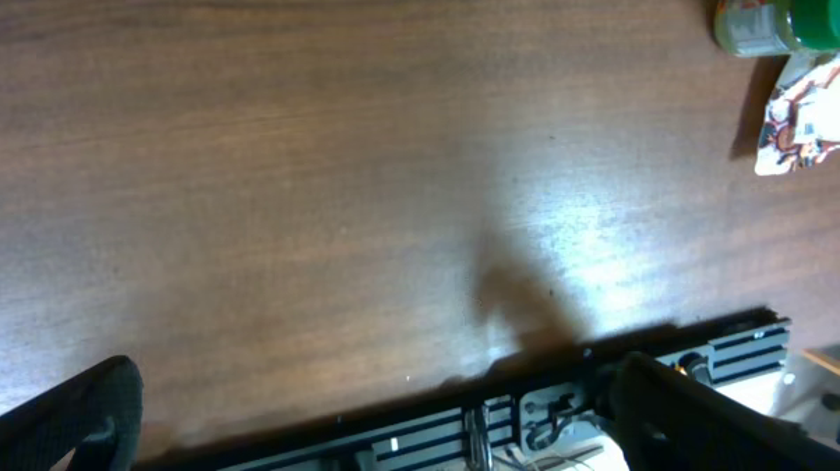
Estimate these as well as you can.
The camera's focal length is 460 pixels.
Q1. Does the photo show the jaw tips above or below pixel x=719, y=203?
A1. below

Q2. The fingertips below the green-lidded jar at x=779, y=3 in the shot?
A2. yes

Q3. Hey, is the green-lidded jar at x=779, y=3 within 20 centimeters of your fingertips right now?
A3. no

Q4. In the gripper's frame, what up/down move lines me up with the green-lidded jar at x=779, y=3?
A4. up by 7.1 centimeters

